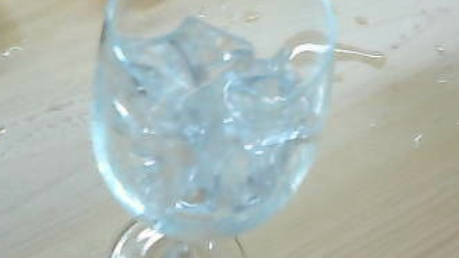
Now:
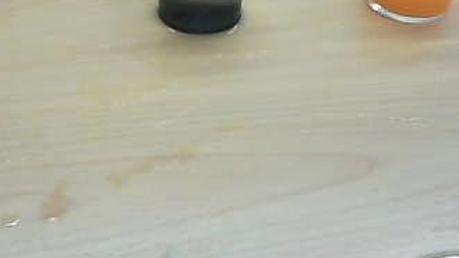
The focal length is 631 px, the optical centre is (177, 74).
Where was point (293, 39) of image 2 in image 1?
[39, 30]
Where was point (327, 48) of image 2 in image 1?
[68, 34]
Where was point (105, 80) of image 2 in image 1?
out of view
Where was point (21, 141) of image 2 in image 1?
out of view
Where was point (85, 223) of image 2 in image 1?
out of view
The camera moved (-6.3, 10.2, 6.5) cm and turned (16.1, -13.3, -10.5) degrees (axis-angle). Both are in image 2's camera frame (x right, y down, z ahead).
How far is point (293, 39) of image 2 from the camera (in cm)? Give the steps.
In image 1: (39, 30)
Lens distortion: small
Corrected for the turn = (39, 30) rotated by (-16.1, 13.3, 10.5) degrees = (181, 197)
Parallax in y = 197 - 39 = 158 px
Pixels from centre = 197 - 74 = 123 px
Depth = (focal length * move down - pixels from centre * move ahead) / parallax = (631 * 10.2 - 123 * 6.5) / 158 = (6436.2 - 799.5) / 158 = 5636.7 / 158 = 35.7 cm
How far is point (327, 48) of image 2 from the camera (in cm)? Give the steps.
In image 1: (68, 34)
Lens distortion: small
Corrected for the turn = (68, 34) rotated by (-16.1, 13.3, 10.5) degrees = (208, 207)
Parallax in y = 207 - 48 = 159 px
Pixels from centre = 207 - 74 = 133 px
Depth = (focal length * move down - pixels from centre * move ahead) / parallax = (631 * 10.2 - 133 * 6.5) / 159 = (6436.2 - 864.5) / 159 = 5571.7 / 159 = 35.0 cm
